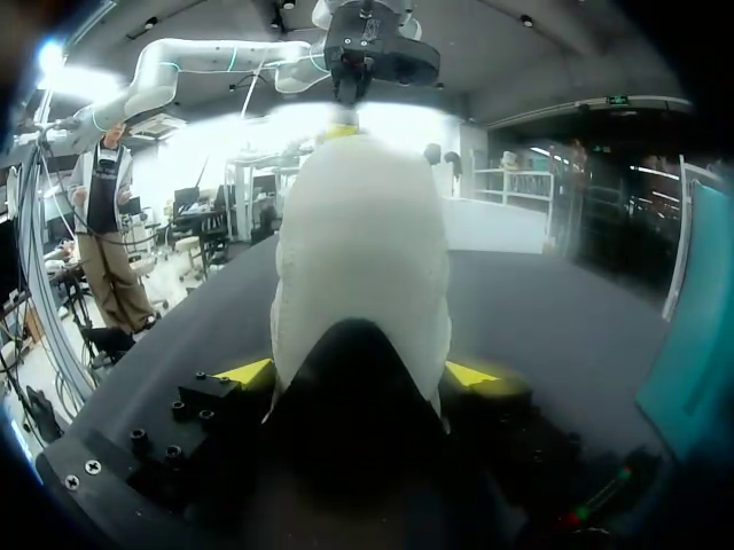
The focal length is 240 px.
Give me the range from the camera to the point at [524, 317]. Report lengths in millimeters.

about 196 mm

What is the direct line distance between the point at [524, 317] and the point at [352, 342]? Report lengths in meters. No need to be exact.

about 0.21 m

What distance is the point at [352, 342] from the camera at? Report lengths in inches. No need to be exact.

about 3 in

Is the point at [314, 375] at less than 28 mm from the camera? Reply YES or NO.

NO

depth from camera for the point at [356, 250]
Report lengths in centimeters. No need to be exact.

about 7 cm

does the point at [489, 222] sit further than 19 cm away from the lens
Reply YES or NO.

YES

